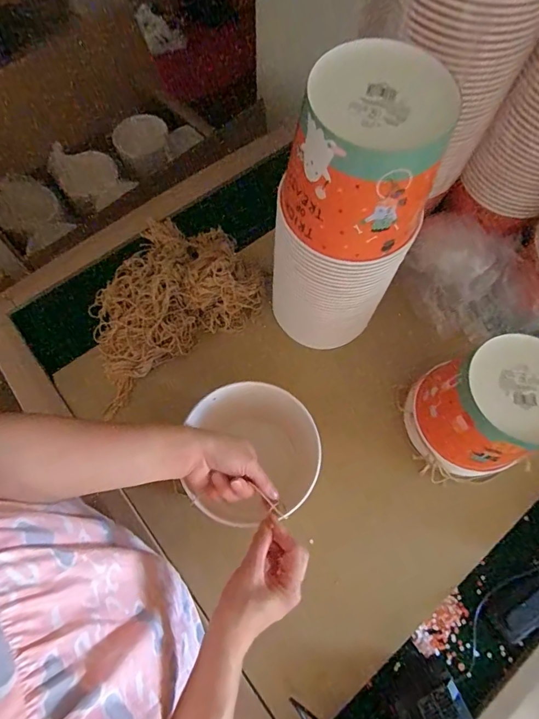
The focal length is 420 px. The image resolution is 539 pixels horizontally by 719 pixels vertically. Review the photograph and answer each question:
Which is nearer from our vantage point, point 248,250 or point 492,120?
point 492,120

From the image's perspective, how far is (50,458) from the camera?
1.195ft

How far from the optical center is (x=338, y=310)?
0.61 meters

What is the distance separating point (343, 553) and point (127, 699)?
1.090 feet

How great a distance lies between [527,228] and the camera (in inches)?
24.35

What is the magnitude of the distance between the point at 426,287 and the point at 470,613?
0.47 m

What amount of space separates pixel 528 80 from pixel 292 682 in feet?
2.49

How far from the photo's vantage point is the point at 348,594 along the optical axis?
0.54 metres

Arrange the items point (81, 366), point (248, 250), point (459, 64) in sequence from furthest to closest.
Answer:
point (248, 250) → point (81, 366) → point (459, 64)

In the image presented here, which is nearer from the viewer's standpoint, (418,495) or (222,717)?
(222,717)

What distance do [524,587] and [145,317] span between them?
645 mm

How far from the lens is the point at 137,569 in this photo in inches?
16.02

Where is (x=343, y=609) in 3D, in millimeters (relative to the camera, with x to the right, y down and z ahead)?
(95, 319, 531)

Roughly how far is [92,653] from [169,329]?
42.1cm

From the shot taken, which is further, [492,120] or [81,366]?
[81,366]

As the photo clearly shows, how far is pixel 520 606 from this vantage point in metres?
0.54

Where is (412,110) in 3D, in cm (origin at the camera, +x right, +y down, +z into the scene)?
(11.9, -20.6, 34.6)

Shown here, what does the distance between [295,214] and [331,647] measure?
1.696 feet

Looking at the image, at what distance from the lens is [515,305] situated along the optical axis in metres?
0.64

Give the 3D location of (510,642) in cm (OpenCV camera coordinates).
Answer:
(30.8, 36.1, 53.1)

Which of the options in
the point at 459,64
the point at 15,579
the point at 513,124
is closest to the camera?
the point at 15,579

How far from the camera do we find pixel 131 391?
646 mm

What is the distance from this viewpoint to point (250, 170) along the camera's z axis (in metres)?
0.74
